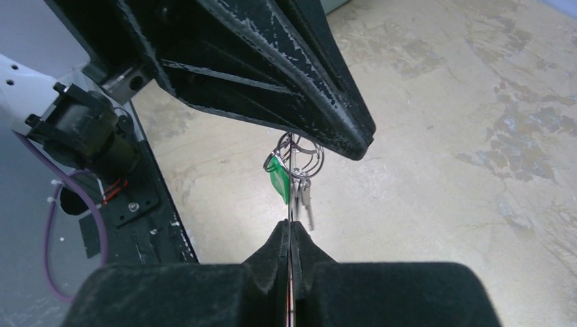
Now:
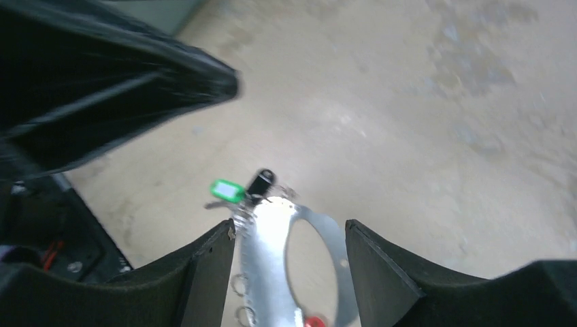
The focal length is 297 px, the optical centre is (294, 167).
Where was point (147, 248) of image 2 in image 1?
[201, 213]
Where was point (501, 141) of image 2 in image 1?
[532, 222]
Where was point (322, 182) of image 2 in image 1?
[372, 207]
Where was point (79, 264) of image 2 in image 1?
[137, 206]
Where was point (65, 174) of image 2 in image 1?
[142, 127]
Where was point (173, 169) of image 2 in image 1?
[242, 154]
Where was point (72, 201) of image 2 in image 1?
[143, 151]
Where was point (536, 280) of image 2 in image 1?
on the gripper
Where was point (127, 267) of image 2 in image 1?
[178, 222]
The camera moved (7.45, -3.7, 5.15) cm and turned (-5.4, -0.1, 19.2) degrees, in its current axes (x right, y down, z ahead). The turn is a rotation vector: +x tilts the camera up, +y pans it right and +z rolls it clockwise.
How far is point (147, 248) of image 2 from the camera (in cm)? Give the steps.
Match in image 1: (201, 213)
Lens distortion: small
Without the rotation = (201, 213) rotated by (5.4, 0.1, -19.2) degrees = (218, 213)
Parallax in x = 218 - 147 = 71 px
Pixels from centre = 218 - 294 = -76 px
Depth = (focal length · move right - pixels from centre · move ahead) / parallax = (297 · 7.45 - (-76) · 5.15) / 71 = (2212.65 - (-391.4)) / 71 = 2604.05 / 71 = 36.7 cm
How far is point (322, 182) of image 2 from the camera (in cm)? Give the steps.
Match in image 1: (372, 207)
Lens distortion: small
Without the rotation = (372, 207) rotated by (5.4, 0.1, -19.2) degrees = (376, 152)
Parallax in x = 376 - 322 = 54 px
Pixels from centre = 376 - 294 = 82 px
Depth = (focal length · move right - pixels from centre · move ahead) / parallax = (297 · 7.45 - 82 · 5.15) / 54 = (2212.65 - 422.3) / 54 = 1790.35 / 54 = 33.2 cm
